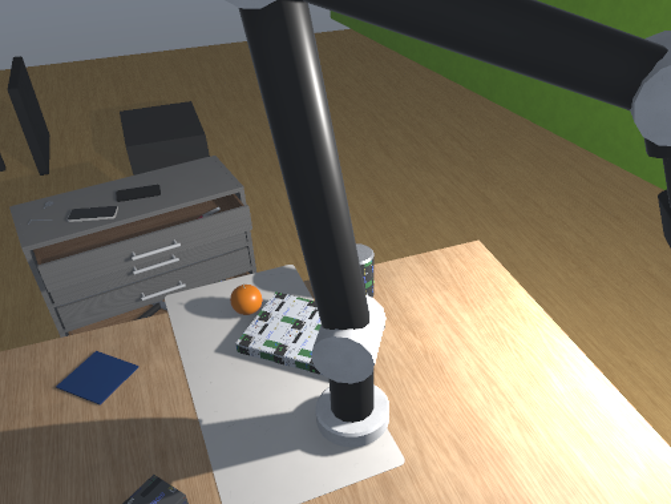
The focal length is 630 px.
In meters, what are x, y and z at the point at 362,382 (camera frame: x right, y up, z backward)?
(0.041, -0.205, -0.971)

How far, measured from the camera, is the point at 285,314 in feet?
4.176

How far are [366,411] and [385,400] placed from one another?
53 millimetres

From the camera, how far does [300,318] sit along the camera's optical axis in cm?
126.0

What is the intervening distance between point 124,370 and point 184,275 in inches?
40.92

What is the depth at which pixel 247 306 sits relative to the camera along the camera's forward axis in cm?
127.9

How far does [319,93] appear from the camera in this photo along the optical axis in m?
0.736

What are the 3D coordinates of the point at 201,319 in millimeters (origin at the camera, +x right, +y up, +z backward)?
(-277, -142, -1308)

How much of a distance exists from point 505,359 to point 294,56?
73.2cm

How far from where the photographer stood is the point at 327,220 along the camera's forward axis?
0.807m

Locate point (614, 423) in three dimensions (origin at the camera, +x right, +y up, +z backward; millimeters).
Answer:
(481, -296, -1033)

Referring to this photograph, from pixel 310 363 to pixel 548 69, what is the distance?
0.684m

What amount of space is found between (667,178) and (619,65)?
16.5 centimetres

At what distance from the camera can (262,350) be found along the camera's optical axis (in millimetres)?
1191

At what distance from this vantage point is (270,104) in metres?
0.736

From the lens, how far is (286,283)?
4.579 feet

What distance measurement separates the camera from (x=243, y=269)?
91.56 inches
